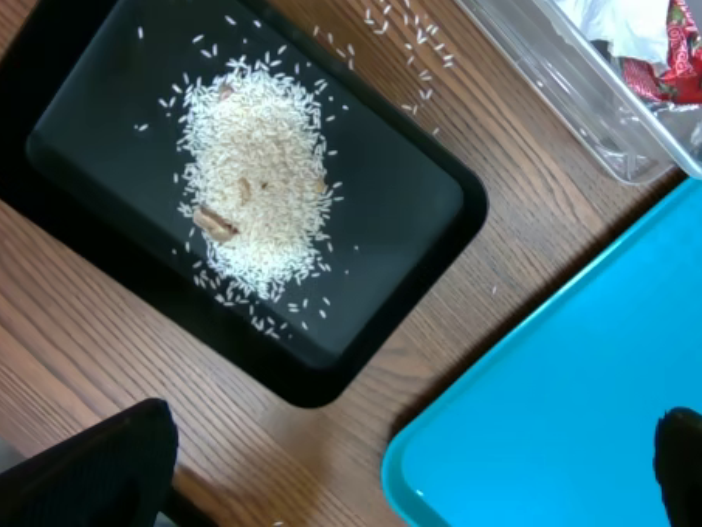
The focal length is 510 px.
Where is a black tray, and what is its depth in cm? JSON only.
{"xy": [53, 149], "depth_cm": 32.3}
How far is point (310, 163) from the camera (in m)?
0.330
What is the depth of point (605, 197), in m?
0.342
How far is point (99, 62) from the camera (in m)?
0.313
